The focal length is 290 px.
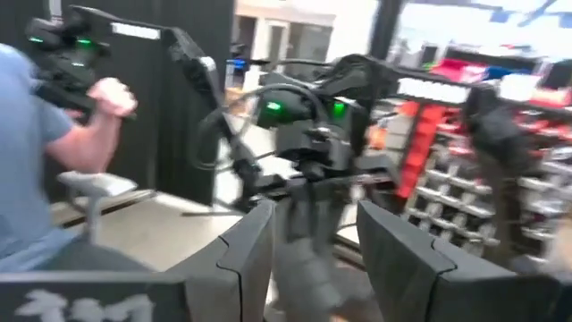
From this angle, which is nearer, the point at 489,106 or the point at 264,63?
the point at 489,106

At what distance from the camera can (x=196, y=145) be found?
201.7 centimetres

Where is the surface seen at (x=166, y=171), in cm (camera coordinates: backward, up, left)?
(-214.1, -5.9, 88.6)

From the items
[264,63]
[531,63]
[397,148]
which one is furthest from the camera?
[264,63]

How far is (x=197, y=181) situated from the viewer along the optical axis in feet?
6.927

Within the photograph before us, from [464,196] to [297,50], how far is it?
4033 mm

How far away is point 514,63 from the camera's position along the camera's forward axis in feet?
11.069

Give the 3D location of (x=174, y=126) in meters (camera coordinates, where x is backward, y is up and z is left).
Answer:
(-2.006, 0.254, 0.775)

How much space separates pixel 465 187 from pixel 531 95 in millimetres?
659

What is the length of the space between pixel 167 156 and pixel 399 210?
1916 mm

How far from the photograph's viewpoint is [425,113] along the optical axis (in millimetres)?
2289

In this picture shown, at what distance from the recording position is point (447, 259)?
2.47 inches

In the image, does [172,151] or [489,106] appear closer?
[489,106]

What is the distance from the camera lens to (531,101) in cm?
163.3

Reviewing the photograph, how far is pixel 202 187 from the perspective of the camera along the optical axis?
83.43 inches

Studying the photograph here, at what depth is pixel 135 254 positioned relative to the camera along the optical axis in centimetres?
163.5

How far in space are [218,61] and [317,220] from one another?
1.663 metres
